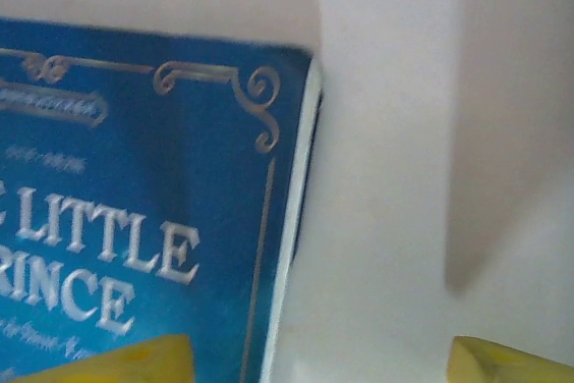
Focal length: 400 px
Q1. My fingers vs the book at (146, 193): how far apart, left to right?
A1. Just about 4.3 centimeters left.

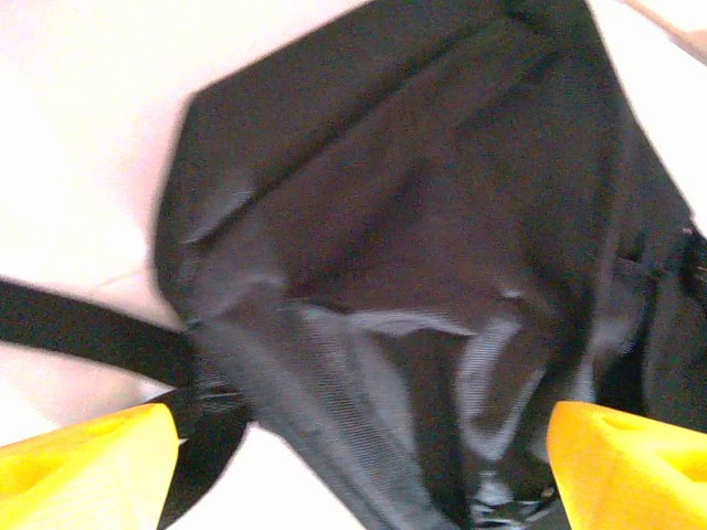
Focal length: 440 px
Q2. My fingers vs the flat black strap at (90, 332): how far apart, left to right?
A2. Just about 11.9 centimeters left.

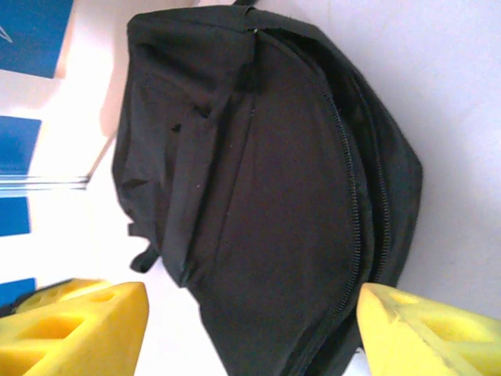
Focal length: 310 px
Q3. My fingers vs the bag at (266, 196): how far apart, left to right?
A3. Just about 1.2 centimeters right.

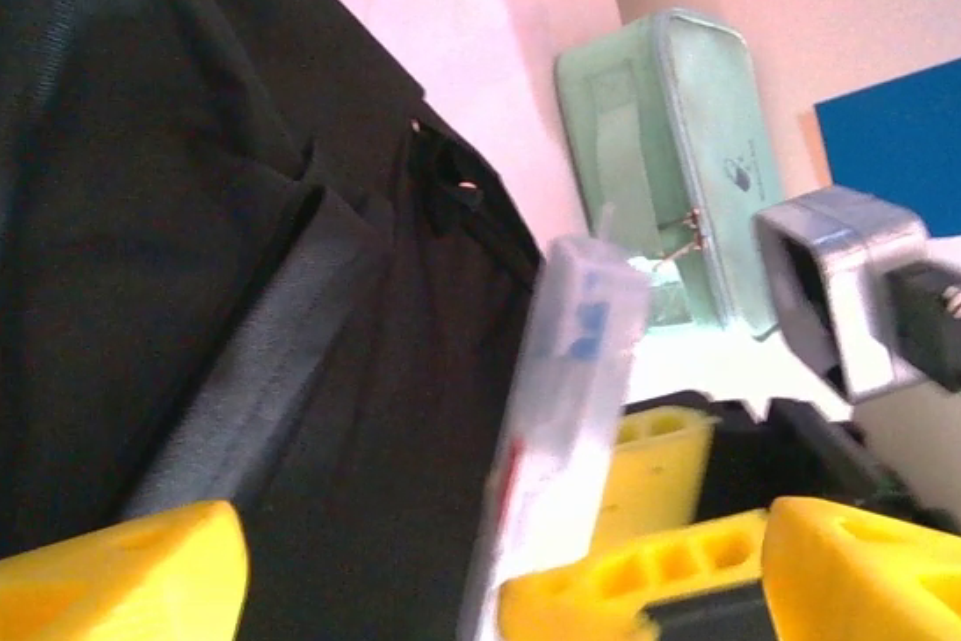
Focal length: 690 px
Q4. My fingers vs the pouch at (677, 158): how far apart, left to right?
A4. Just about 12.2 centimeters right.

